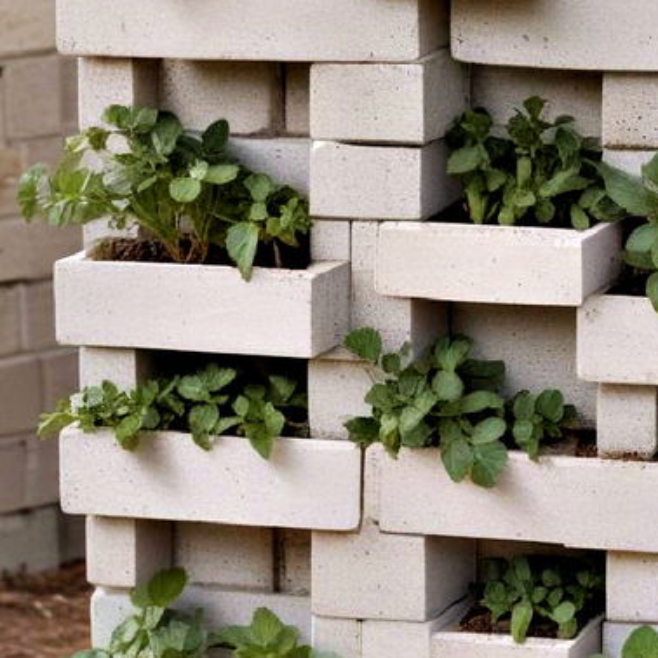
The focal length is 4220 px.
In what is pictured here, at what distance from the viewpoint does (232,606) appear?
7.36m

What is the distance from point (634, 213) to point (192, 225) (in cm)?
86

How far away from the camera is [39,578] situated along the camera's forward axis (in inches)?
401

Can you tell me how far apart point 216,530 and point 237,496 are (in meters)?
0.27

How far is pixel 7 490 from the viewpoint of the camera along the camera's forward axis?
10102 millimetres

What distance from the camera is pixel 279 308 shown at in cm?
690

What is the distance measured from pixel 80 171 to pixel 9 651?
8.21 feet

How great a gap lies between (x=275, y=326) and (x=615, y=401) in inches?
22.5

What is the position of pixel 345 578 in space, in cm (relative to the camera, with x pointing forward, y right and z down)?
(708, 3, 42)

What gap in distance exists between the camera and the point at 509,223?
6.83 metres

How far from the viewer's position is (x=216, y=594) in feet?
24.2

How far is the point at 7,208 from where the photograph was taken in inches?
390

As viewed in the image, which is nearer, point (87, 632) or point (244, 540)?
point (244, 540)

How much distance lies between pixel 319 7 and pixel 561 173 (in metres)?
0.48

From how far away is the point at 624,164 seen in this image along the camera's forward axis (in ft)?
22.4

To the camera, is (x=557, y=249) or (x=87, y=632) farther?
(x=87, y=632)

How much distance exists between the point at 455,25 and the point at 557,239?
1.42 ft

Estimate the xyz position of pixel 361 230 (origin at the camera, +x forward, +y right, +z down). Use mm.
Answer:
(6991, 53, -163)

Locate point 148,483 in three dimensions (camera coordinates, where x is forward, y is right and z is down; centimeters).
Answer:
(719, -31, 26)

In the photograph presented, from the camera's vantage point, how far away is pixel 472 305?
7108mm
